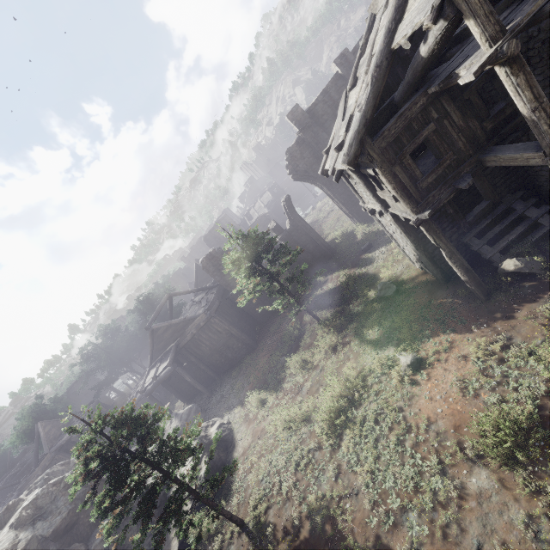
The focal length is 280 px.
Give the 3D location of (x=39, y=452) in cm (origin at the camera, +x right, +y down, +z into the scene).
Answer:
(-3590, 2710, 4200)

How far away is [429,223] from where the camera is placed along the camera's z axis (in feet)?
31.0

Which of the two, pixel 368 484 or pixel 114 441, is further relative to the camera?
pixel 114 441

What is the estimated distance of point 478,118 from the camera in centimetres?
838

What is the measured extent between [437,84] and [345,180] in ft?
21.2

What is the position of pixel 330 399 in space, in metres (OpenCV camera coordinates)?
(2.53, 5.67, 12.56)

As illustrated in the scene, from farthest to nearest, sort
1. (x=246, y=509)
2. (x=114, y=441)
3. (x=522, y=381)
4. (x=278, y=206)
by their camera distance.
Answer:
1. (x=278, y=206)
2. (x=246, y=509)
3. (x=114, y=441)
4. (x=522, y=381)

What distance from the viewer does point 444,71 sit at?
7660mm

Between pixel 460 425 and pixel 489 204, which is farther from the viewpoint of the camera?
pixel 489 204

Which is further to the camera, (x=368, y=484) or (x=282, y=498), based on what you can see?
(x=282, y=498)

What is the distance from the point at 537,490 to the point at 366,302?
420 inches

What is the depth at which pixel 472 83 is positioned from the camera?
804 cm

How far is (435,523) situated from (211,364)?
818 inches

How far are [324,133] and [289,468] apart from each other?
22.8 metres

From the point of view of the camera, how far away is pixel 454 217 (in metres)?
11.6

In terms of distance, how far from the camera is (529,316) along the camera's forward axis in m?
8.72

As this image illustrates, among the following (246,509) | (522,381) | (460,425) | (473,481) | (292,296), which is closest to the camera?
(473,481)

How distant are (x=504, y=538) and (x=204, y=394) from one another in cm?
2273

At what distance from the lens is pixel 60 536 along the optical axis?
1266cm

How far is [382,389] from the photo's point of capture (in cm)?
1102

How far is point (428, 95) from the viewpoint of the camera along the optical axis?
26.6 ft

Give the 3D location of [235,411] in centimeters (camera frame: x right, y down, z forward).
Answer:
(-262, 912, 1841)

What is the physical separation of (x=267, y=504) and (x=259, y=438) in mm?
3558
